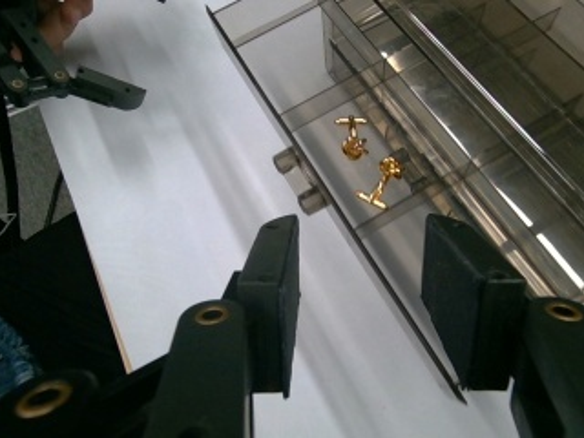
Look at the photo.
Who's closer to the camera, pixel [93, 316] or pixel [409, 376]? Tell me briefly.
Pixel [409, 376].

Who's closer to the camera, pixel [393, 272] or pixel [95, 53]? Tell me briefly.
Pixel [393, 272].

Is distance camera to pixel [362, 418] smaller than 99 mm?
No.

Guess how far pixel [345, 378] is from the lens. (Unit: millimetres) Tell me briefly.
229 mm from the camera.

